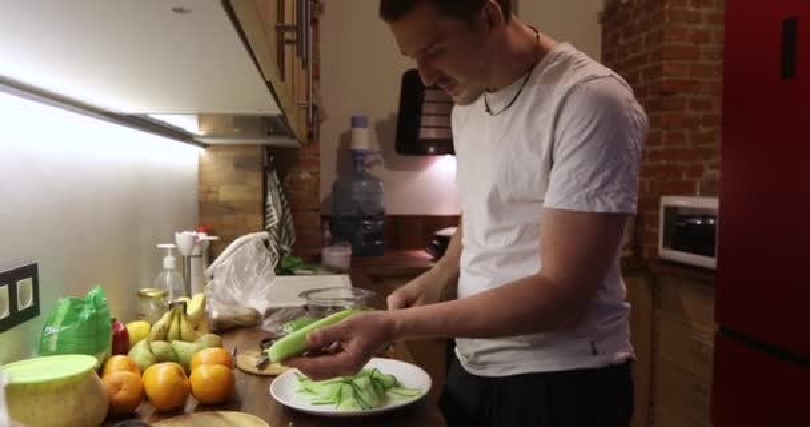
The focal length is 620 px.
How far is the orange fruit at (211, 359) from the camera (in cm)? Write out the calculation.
Edge pixels: (189, 362), (233, 359)
Real span ≈ 6.8 cm
Apparent span = √((233 − 189)² + (362 − 359)²) = 44 px
Depth = focal length × real span ÷ apparent span = 620 × 6.8 ÷ 44 = 95.8 cm
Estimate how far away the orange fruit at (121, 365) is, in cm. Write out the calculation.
Edge pixels: (101, 373), (140, 370)
Real span ≈ 6.0 cm
Apparent span = √((140 − 101)² + (373 − 370)²) = 39 px
Depth = focal length × real span ÷ apparent span = 620 × 6.0 ÷ 39 = 95.4 cm
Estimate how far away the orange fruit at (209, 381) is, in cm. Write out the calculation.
Edge pixels: (188, 381), (235, 381)
Real span ≈ 6.9 cm
Apparent span = 235 − 188 = 47 px
Depth = focal length × real span ÷ apparent span = 620 × 6.9 ÷ 47 = 91.0 cm
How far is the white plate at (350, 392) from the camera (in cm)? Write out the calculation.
Edge pixels: (275, 400), (431, 377)
Real span ≈ 24.0 cm
Apparent span = √((431 − 275)² + (400 − 377)²) = 158 px
Depth = focal length × real span ÷ apparent span = 620 × 24.0 ÷ 158 = 94.2 cm
